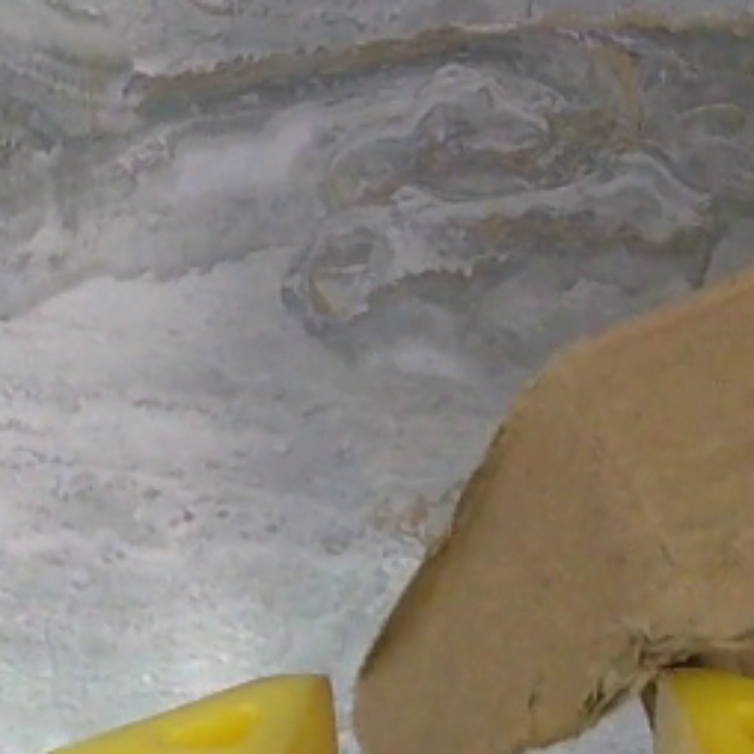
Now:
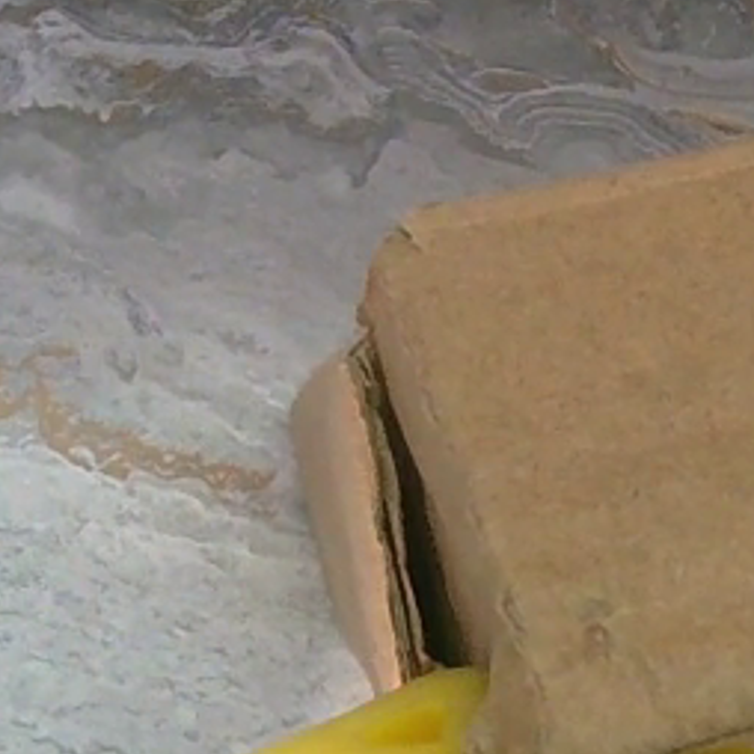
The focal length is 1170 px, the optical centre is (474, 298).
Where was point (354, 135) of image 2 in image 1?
[687, 243]
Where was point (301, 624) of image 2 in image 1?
hidden
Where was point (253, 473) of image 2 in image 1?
hidden
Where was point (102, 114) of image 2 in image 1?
[465, 270]
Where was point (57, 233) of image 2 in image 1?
[449, 381]
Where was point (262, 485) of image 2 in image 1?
hidden
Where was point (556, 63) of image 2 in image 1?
out of view
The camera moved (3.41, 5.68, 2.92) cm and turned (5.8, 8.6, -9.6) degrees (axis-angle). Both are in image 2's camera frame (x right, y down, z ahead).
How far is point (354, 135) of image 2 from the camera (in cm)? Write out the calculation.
Same point in image 1: (687, 243)
Lens distortion: small
Without the rotation = (687, 243) rotated by (-5.8, -8.6, 9.6) degrees = (506, 382)
Shift in y = 382 - 135 = 247 px
Pixels from centre = 382 - 298 = 84 px
Depth = (focal length × move down - pixels from centre × move ahead) / shift = (1170 × 5.68 - 84 × 2.92) / 247 = (6645.6 - 245.28) / 247 = 6400.32 / 247 = 25.9 cm
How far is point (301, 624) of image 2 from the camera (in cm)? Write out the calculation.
Same point in image 1: hidden, so can't triangulate
Depth by eye ≈ 24.5 cm
